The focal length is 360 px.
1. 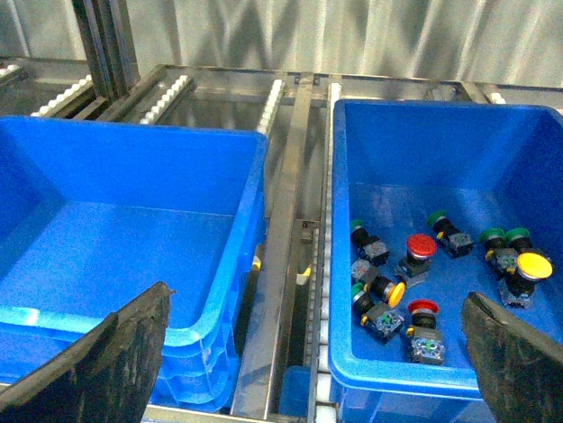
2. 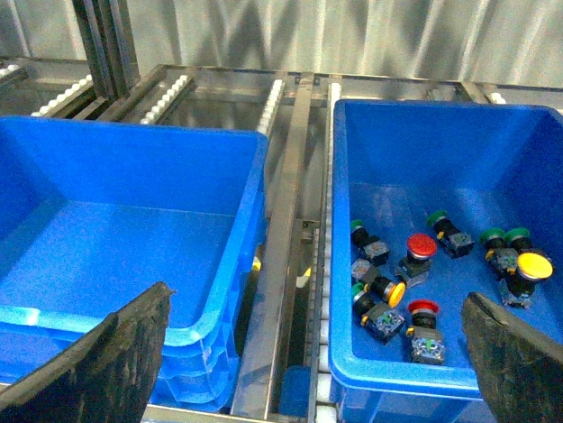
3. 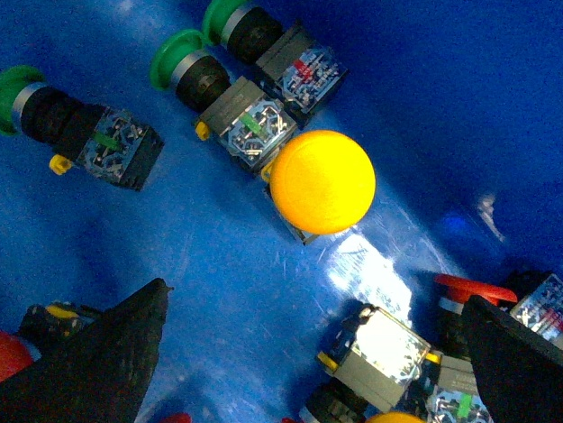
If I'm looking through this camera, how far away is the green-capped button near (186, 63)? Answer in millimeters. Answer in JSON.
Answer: {"value_mm": 181}
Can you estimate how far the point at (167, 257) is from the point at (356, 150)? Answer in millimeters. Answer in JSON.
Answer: {"value_mm": 122}
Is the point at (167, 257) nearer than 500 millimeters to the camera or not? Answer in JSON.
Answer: {"value": true}
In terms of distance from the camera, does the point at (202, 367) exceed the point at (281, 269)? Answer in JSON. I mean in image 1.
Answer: {"value": false}
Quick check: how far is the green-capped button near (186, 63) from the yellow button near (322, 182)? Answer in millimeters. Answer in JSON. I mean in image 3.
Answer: {"value_mm": 105}
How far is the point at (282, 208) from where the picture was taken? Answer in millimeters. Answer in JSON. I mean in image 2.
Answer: {"value_mm": 592}
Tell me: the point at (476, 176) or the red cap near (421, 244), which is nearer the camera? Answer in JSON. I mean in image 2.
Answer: {"value": "red cap near (421, 244)"}
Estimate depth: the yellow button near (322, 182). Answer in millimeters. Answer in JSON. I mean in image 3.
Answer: {"value_mm": 125}
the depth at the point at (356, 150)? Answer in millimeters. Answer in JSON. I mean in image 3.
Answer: {"value_mm": 128}
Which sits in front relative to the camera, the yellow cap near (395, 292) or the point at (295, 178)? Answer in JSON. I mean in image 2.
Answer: {"value": "yellow cap near (395, 292)"}
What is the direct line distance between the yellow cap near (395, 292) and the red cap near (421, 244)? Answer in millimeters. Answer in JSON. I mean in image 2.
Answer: {"value_mm": 81}
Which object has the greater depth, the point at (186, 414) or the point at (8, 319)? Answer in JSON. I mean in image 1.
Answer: {"value": "point at (186, 414)"}
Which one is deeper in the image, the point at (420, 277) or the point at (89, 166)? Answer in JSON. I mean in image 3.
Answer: {"value": "point at (420, 277)"}
